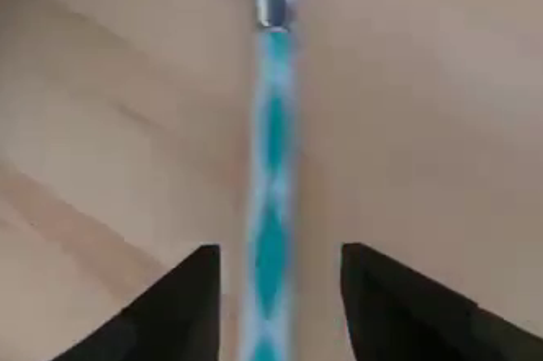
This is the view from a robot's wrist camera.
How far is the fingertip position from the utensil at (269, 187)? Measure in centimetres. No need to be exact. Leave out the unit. 3
